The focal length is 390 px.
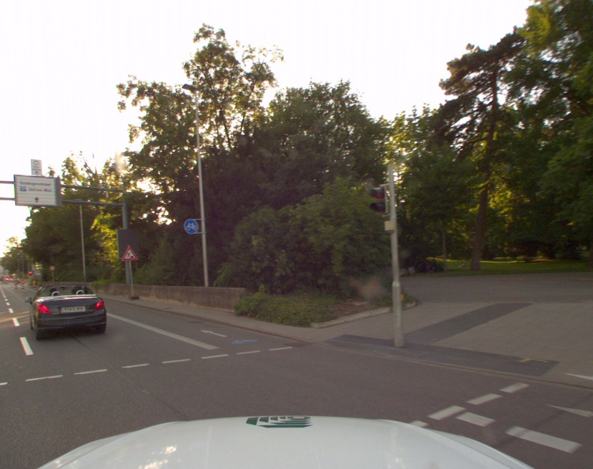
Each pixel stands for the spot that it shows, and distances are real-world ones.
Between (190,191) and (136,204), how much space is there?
830 centimetres

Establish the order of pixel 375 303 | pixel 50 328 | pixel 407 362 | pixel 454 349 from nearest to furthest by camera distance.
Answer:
pixel 407 362
pixel 454 349
pixel 50 328
pixel 375 303

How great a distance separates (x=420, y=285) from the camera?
21.5 metres

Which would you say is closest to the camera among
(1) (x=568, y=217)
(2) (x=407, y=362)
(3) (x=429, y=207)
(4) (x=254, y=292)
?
(2) (x=407, y=362)

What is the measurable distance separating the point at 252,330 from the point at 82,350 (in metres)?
4.11

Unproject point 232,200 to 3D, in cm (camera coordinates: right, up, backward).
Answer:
(-294, 151, -1784)

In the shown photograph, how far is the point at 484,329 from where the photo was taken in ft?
28.5

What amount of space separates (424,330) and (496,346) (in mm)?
1913

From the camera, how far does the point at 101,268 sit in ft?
123

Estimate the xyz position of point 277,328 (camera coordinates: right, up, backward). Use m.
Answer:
(-0.52, -2.45, -10.18)

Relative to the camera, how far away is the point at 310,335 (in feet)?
30.0

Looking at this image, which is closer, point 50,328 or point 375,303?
point 50,328

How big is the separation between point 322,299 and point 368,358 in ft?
17.9

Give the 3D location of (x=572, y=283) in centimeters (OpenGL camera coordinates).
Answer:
(1211, -218, -1798)

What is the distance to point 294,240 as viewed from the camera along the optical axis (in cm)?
1272

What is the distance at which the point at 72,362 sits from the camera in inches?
274

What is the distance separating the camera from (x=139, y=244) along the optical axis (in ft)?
100

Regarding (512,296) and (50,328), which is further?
(512,296)

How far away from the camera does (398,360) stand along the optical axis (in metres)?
6.71

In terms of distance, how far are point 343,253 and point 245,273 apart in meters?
3.80

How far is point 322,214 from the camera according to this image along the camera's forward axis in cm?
1375

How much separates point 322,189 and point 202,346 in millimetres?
10370

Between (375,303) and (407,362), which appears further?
(375,303)
